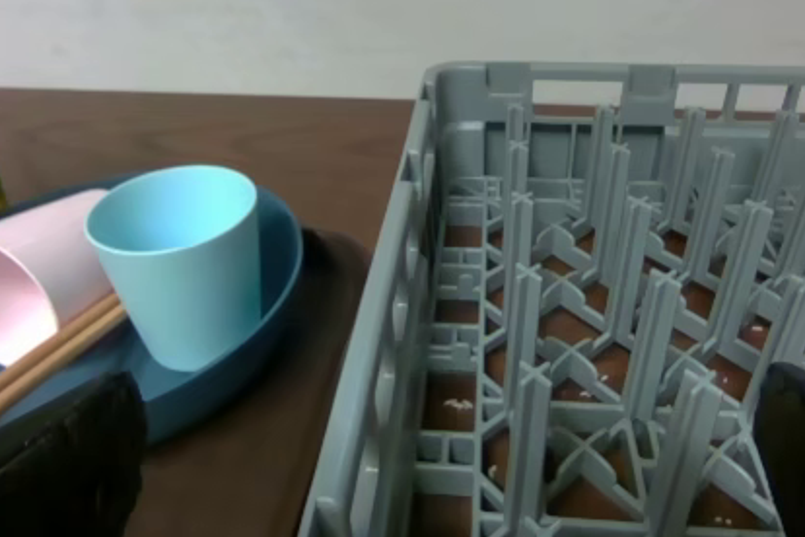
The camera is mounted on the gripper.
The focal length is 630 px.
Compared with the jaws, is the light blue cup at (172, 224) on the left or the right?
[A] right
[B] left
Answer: B
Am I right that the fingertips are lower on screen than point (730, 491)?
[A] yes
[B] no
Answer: B
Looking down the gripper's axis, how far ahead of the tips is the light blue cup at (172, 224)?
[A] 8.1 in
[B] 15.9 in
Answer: A
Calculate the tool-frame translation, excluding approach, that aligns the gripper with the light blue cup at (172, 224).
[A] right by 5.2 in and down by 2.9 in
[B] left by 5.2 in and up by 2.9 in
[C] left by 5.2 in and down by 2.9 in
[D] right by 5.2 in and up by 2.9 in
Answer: C
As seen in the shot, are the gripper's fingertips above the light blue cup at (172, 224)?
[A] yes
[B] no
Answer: B
